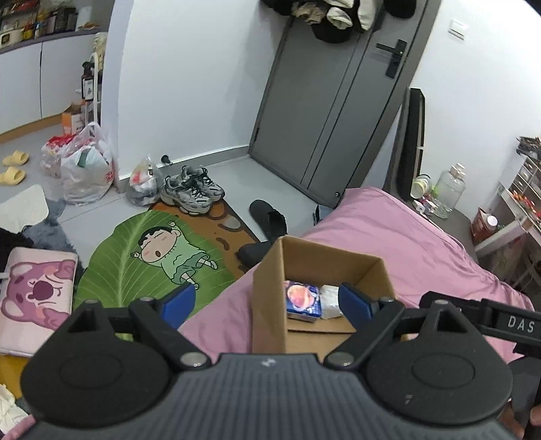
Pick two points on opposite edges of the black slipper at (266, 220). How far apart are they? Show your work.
Physical span ≈ 10.9 cm
Edge pixels: (259, 225), (278, 212)
Apparent span = sqrt((278 - 259)^2 + (225 - 212)^2) = 23 px
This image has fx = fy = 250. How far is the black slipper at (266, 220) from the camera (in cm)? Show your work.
Distance from the camera = focal length * physical span / apparent span = 250 * 10.9 / 23 = 118.5 cm
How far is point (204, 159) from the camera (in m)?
1.40
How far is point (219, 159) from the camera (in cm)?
150.1
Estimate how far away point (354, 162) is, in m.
1.26
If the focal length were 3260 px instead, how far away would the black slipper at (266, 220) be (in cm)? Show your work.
Distance from the camera = focal length * physical span / apparent span = 3260 * 10.9 / 23 = 1545.0 cm
